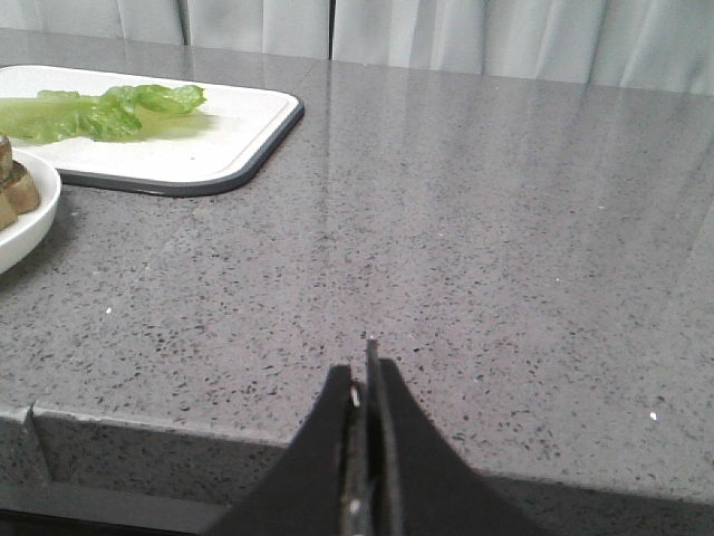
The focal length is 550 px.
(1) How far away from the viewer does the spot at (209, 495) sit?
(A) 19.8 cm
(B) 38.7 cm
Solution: A
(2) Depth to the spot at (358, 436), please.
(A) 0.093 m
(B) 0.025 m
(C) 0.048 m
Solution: A
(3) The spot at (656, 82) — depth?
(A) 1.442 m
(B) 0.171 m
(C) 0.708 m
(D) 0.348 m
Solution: C
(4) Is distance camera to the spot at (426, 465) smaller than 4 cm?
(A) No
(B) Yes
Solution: A
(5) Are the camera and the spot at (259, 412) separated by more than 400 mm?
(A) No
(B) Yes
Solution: A
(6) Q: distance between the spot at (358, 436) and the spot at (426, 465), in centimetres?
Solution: 1.9 cm
